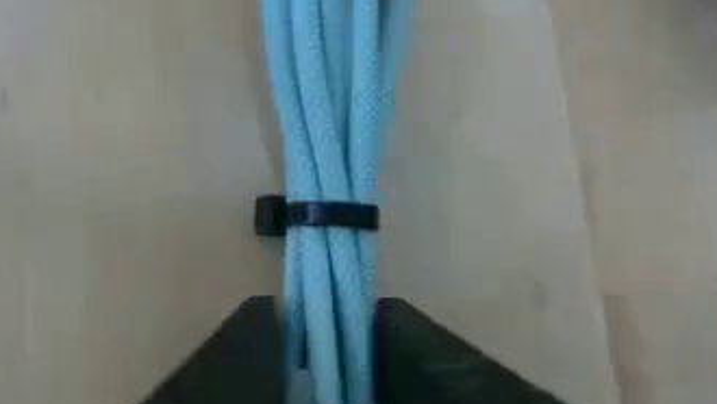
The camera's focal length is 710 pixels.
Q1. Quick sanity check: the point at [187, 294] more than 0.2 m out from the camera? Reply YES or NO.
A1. NO

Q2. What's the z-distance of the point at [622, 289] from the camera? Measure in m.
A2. 0.125 m

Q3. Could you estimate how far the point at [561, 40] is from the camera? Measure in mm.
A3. 127 mm

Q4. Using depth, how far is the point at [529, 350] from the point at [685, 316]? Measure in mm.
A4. 29 mm

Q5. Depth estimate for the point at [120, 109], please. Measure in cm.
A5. 10.8 cm

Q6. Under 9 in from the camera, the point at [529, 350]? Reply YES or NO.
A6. YES

